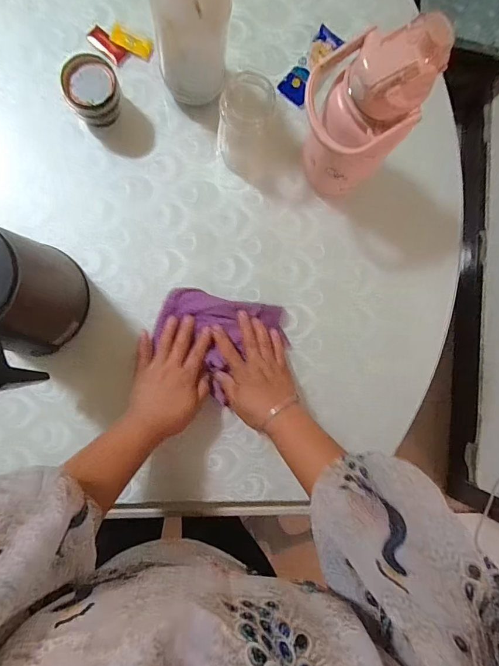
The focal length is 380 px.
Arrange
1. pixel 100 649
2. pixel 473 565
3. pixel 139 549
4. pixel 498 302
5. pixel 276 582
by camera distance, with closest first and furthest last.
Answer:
1. pixel 100 649
2. pixel 473 565
3. pixel 276 582
4. pixel 139 549
5. pixel 498 302

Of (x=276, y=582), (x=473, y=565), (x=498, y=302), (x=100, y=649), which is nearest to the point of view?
(x=100, y=649)

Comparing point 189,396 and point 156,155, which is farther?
point 156,155

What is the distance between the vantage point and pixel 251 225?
1.803 ft

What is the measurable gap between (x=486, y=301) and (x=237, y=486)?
1.131 metres

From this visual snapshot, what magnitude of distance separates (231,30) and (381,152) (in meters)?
0.303

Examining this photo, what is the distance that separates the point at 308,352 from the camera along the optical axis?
557 mm

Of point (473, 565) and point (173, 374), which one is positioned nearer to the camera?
point (473, 565)

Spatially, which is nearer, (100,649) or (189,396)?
(100,649)

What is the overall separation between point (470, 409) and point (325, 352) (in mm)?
973

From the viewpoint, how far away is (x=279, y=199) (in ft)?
1.818

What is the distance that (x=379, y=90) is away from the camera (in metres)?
0.367

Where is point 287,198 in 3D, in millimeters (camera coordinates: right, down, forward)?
(55, -194, 555)

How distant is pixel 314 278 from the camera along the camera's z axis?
0.562m

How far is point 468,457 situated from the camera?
4.105 feet

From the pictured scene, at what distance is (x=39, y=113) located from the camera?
525 millimetres

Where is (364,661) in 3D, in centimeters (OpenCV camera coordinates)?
(7.2, 20.6, 23.0)

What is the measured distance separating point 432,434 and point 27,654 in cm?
144.9

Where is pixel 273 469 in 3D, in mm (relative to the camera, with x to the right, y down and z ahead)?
(34, 197, 535)

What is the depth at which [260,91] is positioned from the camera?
467 mm

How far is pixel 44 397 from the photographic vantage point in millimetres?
501

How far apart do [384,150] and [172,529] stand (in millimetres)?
809

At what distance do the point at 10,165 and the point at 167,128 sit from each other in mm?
222
